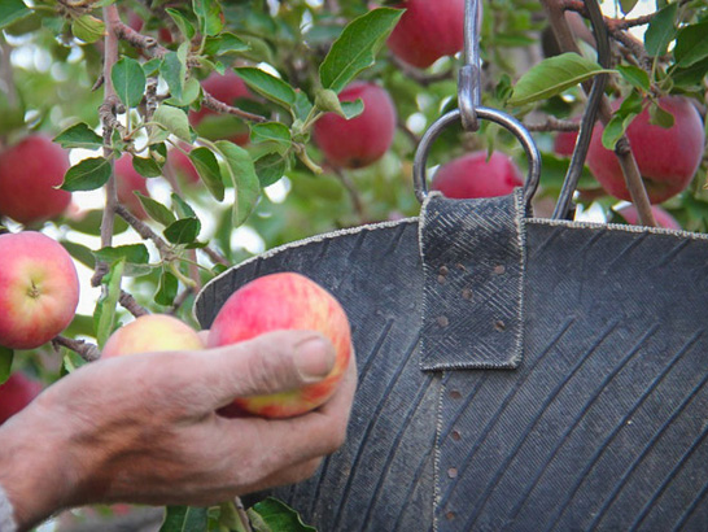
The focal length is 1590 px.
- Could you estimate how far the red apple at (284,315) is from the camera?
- About 82.6 centimetres
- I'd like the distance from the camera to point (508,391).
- About 79.5 centimetres
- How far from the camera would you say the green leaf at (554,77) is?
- About 100.1 centimetres
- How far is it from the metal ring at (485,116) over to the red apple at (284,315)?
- About 15.8 centimetres
